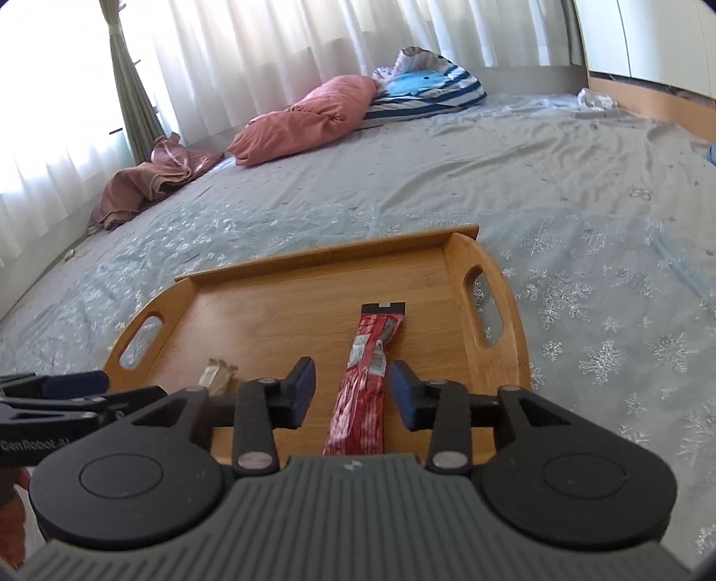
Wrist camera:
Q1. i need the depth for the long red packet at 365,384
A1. approximately 195 millimetres

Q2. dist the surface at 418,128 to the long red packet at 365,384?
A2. approximately 936 millimetres

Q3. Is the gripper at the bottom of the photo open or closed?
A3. The gripper is open, with a gap between its two fingers.

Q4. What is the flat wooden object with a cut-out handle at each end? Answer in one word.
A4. Tray

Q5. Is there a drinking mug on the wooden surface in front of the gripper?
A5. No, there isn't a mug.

